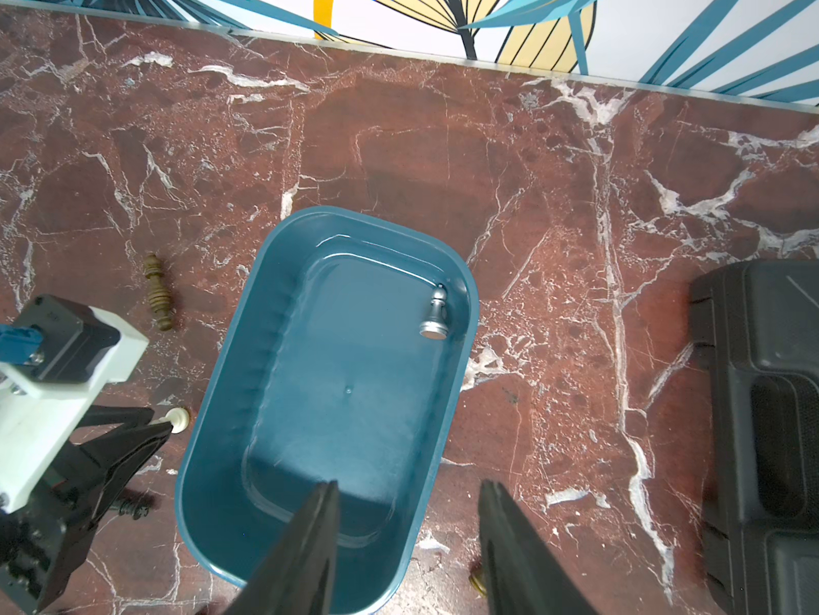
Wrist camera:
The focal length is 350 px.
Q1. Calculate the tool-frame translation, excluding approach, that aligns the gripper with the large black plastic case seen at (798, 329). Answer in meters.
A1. 0.251 to the right, 0.025 down

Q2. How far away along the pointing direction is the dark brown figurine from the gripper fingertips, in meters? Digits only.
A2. 0.215

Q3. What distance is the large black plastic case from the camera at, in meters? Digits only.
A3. 0.221

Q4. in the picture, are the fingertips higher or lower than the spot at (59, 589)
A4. higher

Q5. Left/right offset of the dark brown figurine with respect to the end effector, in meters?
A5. 0.223 to the left

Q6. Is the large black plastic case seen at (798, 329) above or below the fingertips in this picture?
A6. above

